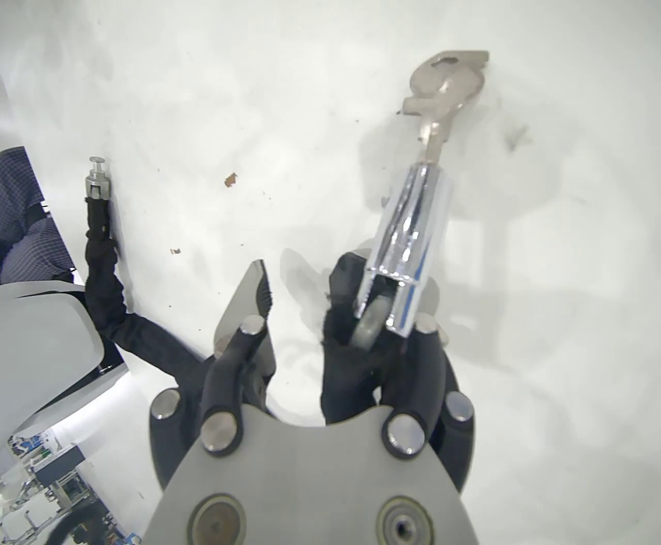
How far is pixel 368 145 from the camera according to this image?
103mm

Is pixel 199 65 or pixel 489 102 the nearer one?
pixel 489 102

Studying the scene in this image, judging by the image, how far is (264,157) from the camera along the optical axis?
0.13 meters

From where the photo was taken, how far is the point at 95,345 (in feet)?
1.32

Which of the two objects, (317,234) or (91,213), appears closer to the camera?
(317,234)

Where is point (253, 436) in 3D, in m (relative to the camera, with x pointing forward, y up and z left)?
(0.057, -0.041, 0.015)

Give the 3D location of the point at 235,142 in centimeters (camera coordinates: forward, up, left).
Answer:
(13.4, 6.7, 4.5)

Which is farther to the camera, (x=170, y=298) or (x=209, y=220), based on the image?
(x=170, y=298)

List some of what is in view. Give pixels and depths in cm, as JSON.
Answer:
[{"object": "key", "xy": [443, 88], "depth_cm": 7.9}, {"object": "metal pin", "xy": [96, 174], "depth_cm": 19.5}, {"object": "chrome lock cylinder", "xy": [409, 238], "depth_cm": 7.9}]

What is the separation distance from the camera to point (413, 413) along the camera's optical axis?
0.06 metres

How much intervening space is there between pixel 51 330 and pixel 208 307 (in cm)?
37.2

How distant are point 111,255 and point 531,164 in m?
0.29

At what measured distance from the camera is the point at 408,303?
77 millimetres

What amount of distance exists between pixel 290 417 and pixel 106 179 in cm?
24.4

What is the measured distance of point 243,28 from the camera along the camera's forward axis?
0.11 meters

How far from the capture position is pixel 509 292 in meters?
0.09

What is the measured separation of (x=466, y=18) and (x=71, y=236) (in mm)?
399

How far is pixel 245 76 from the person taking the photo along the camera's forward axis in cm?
12.0
